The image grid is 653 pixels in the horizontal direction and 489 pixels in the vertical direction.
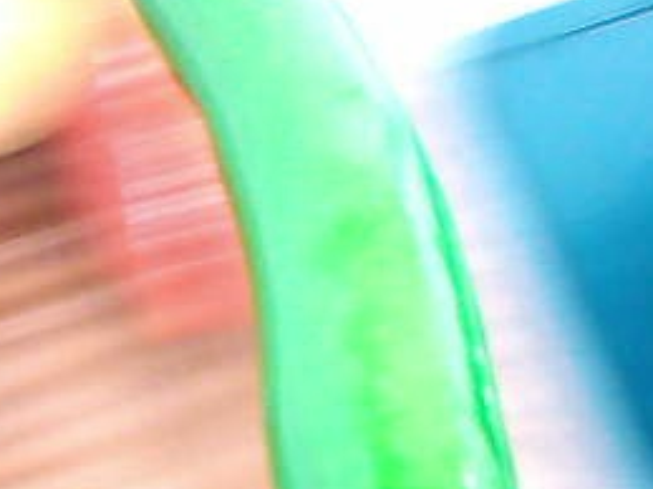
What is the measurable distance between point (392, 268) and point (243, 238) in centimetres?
1.8

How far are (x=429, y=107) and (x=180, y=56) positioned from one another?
22.9 centimetres

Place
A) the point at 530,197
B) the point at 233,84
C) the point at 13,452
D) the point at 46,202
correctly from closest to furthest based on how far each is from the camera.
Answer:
1. the point at 233,84
2. the point at 13,452
3. the point at 46,202
4. the point at 530,197

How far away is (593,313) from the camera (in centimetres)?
33.8

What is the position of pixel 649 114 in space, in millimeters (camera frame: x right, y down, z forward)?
(103, -42, 365)

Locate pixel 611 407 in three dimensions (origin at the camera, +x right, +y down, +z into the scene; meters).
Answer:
(0.084, 0.047, 0.328)

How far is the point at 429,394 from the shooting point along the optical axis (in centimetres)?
10.8

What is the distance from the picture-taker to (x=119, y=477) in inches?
11.80

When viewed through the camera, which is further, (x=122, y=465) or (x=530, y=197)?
(x=530, y=197)

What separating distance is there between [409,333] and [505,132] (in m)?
0.254

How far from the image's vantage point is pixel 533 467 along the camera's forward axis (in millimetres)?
322

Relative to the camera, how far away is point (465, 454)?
10.6cm

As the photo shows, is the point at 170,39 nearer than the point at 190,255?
Yes

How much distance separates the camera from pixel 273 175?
120 mm

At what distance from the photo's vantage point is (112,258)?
1.053 ft

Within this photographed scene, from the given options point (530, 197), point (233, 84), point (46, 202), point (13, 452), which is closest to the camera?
point (233, 84)

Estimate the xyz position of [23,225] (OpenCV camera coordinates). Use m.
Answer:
(-0.081, -0.005, 0.321)

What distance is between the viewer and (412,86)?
357 mm

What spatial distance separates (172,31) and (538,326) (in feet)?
0.726

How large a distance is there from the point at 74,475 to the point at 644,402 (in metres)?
0.163

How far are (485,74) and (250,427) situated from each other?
136 mm

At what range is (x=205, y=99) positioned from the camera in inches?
5.05

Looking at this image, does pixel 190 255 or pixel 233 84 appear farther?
pixel 190 255
